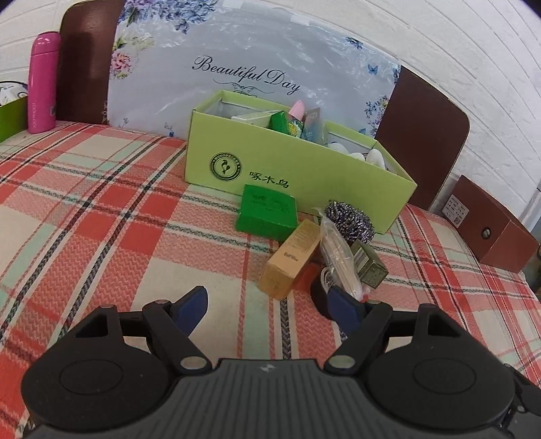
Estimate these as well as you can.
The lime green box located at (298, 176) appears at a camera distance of 273 mm.
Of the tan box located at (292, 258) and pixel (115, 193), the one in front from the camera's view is the tan box located at (292, 258).
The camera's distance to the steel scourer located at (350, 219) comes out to 260 mm.
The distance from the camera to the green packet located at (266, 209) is 252 mm.
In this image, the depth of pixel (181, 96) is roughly 355 mm.
